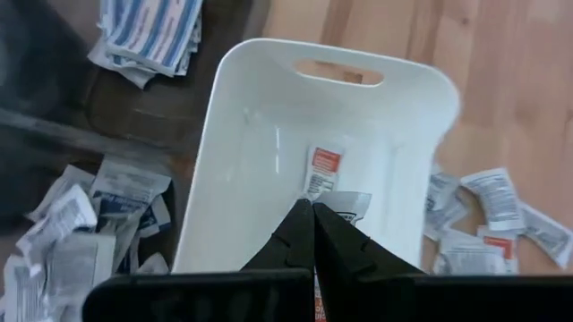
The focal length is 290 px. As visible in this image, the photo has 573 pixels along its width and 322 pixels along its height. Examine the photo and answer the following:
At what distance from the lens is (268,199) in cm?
22.5

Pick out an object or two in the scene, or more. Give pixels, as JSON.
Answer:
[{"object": "packet", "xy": [347, 203]}]

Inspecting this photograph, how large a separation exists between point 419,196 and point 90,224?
0.203 m

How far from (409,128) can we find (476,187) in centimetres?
8.1

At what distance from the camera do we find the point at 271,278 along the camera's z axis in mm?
35

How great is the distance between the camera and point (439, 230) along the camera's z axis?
0.225 m

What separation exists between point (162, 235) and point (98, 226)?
1.82 inches

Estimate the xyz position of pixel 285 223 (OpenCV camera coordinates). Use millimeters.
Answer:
(-1, 17, 86)

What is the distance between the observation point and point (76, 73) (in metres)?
0.235

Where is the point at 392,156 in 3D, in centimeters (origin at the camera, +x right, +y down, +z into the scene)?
(8.3, -0.6, 23.3)

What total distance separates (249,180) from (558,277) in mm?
203

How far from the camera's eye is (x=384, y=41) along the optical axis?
254 mm

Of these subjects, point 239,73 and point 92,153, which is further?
point 92,153

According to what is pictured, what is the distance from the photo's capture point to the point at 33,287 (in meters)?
0.181

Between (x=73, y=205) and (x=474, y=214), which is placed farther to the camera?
(x=474, y=214)

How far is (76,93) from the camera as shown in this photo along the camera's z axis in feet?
0.772

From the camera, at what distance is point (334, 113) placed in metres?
0.231
